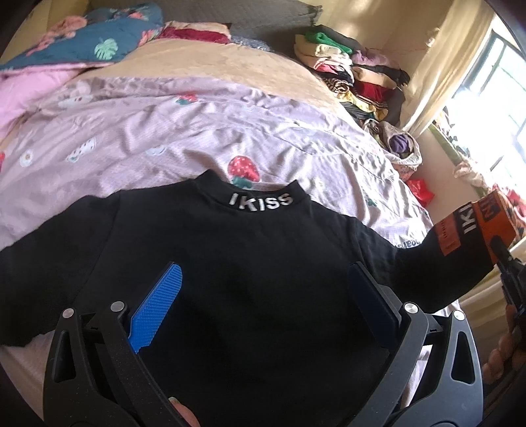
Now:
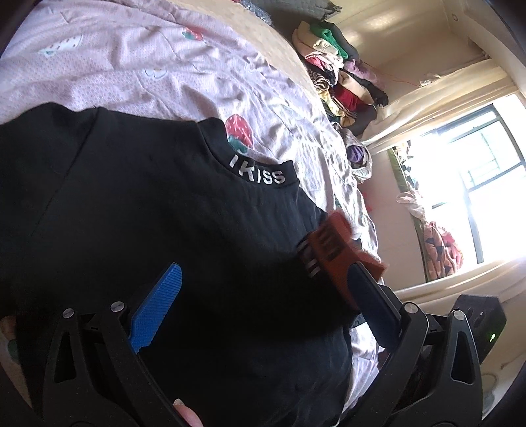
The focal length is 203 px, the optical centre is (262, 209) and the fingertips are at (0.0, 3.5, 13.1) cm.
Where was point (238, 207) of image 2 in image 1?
[241, 236]
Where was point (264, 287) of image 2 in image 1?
[274, 299]
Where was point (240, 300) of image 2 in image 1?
[248, 311]
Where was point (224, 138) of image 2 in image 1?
[221, 182]
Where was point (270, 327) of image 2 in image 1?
[282, 336]
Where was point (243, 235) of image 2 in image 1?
[248, 257]
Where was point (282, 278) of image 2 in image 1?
[296, 289]
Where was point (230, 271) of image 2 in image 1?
[237, 288]
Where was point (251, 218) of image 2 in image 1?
[256, 243]
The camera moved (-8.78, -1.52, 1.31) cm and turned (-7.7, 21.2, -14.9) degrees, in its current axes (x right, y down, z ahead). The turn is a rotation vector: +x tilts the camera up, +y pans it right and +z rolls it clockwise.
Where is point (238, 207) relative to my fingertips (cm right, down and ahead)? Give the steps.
Match in image 1: (241, 236)
Lens distortion: small
With the camera's turn undone = (241, 236) rotated by (7.7, -21.2, 14.9) degrees = (156, 193)
Parallax in x = 156 − 238 = -82 px
Pixels from centre = 156 − 262 = -106 px
Depth = (focal length × move right − pixels from centre × move ahead) ÷ parallax = (203 × (-8.78) − (-106) × 1.31) ÷ (-82) = (-1782.34 − (-138.86)) ÷ (-82) = -1643.48 ÷ (-82) = 20.0 cm
Right of the camera = (x − centre x) × depth ÷ focal length = (238 − 262) × 20.0 ÷ 203 = -2.4 cm
Down from the camera = (y − centre y) × depth ÷ focal length = (207 − 209) × 20.0 ÷ 203 = -0.2 cm
Offset = (right, down, depth) − fingertips = (-2.4, -0.2, 20.0) − (0.0, 3.5, 13.1) = (-2.4, -3.7, 6.9) cm
Would closing now pinch that exact spot? no
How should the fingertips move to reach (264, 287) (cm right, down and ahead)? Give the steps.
Match in image 1: (274, 299)
Lens distortion: small
With the camera's turn undone = (274, 299) rotated by (7.7, -21.2, 14.9) degrees = (178, 263)
Parallax in x = 178 − 264 = -86 px
Pixels from centre = 178 − 262 = -84 px
Depth = (focal length × move right − pixels from centre × move ahead) ÷ parallax = (203 × (-8.78) − (-84) × 1.31) ÷ (-86) = (-1782.34 − (-110.04)) ÷ (-86) = -1672.3 ÷ (-86) = 19.4 cm
Right of the camera ≈ 0.2 cm
Down from the camera ≈ 7.9 cm
Offset = (right, down, depth) − fingertips = (0.2, 7.9, 19.4) − (0.0, 3.5, 13.1) = (0.2, 4.4, 6.3) cm
Would closing now pinch that exact spot? no
